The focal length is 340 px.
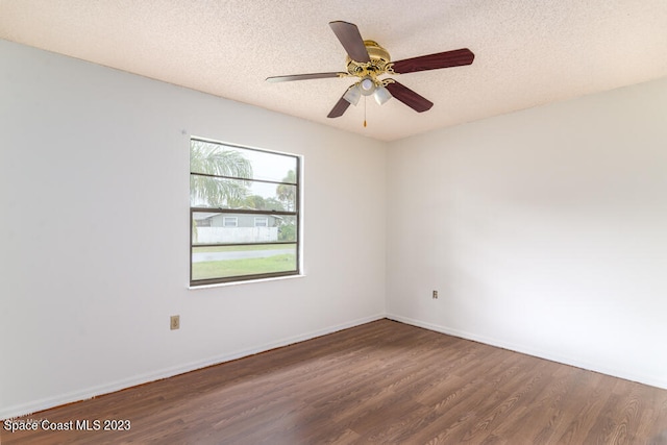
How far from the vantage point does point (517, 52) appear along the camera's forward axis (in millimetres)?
2369

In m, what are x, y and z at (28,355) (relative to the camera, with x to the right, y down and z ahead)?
(-2.07, 0.91, 2.29)

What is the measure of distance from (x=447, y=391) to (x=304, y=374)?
117cm

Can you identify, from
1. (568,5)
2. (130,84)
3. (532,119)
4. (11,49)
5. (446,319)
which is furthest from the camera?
(446,319)

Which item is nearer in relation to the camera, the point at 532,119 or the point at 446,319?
the point at 532,119

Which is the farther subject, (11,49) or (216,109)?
(216,109)

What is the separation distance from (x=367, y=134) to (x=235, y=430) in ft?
11.7

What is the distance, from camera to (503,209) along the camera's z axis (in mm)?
3645

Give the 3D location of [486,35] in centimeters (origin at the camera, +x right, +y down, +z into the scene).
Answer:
(99, -121, 218)

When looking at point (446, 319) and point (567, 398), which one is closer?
point (567, 398)

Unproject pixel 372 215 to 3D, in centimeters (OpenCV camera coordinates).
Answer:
(54, -10, 466)

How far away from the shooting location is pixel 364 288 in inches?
179

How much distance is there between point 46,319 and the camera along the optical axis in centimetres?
236

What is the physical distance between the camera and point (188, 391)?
2.61 meters

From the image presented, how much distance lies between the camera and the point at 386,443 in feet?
6.57

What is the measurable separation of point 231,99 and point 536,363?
3851mm

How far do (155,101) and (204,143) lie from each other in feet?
1.71

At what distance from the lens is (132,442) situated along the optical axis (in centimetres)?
199

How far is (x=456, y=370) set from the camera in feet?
9.98

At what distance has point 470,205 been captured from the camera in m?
3.92

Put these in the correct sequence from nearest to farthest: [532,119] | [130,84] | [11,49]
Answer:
[11,49]
[130,84]
[532,119]

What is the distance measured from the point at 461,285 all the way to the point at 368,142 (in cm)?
218

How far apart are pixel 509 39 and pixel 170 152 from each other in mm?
2716
